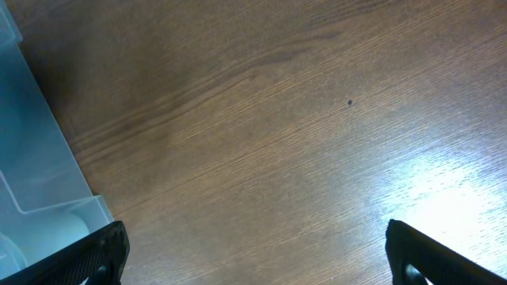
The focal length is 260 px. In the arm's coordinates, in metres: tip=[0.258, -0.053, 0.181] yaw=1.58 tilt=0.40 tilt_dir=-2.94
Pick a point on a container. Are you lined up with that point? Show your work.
Container: pixel (51, 210)
Going straight down, the gripper lands at: (266, 167)
Gap right in the image ≈ -0.219 m
Gap up in the image ≈ -0.043 m
Image right, in the arm's axes = (cos(yaw), sin(yaw)) = (cos(1.58), sin(1.58)) = (-0.009, 1.000)
Image up, in the arm's axes = (-sin(yaw), cos(yaw)) = (-1.000, -0.009)
Move = gap right * image right + gap up * image up = -0.219 * (-0.009, 1.000) + (-0.043) * (-1.000, -0.009) = (0.045, -0.219) m
Goal = tip + move = (0.258, -0.053) + (0.045, -0.219) = (0.303, -0.272) m
Distance to move = sqrt(0.045^2 + (-0.219)^2) = 0.224 m
Lined up (within 0.02 m)? 0.224 >= 0.02, so no
